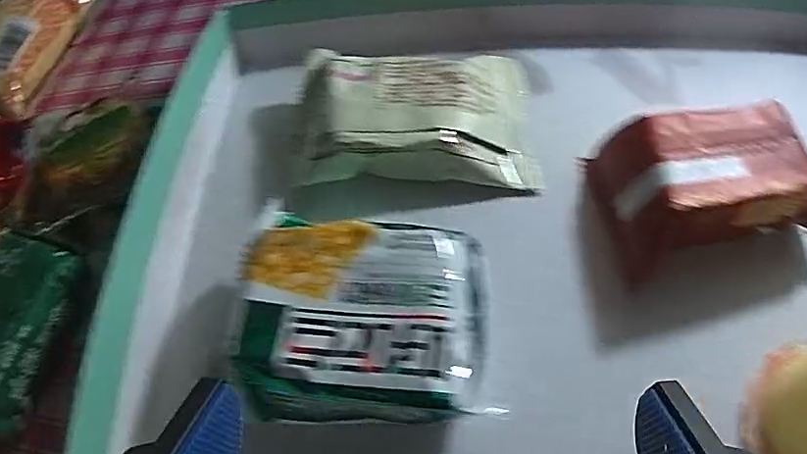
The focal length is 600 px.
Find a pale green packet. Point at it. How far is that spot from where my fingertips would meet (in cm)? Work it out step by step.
Where the fingertips would meet: at (436, 384), depth ≈ 12.9 cm
Pale green packet: at (376, 116), depth ≈ 20.8 cm
Ahead = object depth - fingertip depth = 20.8 - 12.9 = 7.9 cm
Right of the fingertips ≈ -2.1 cm
Down from the fingertips ≈ -7.2 cm
Total distance = √(ahead² + right² + down²) = √(7.9² + (-2.1)² + (-7.2)²) = 10.9 cm
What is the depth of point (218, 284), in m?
0.19
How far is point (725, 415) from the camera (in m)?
0.15
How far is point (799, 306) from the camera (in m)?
0.17
